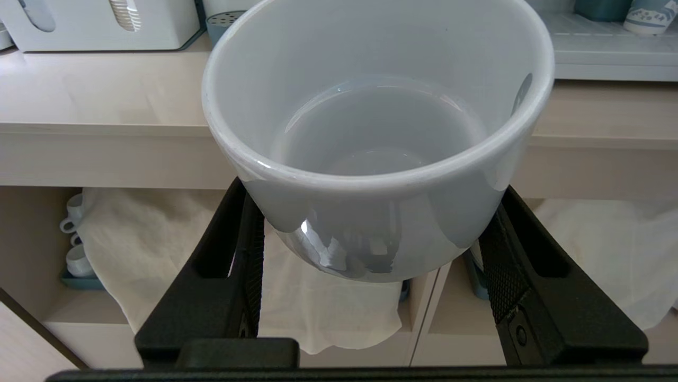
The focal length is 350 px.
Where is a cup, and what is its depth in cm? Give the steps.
Position in the image: (69, 224)
Edge pixels: (66, 233), (80, 193)
Apparent size = sqrt((80 - 66)^2 + (233 - 193)^2) = 42 px
Real size: about 10.1 cm
Distance = focal length * real size / apparent size = 350 * 10.1 / 42 = 84.2 cm
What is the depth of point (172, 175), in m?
0.455
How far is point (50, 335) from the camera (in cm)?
76.2
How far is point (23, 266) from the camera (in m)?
0.696
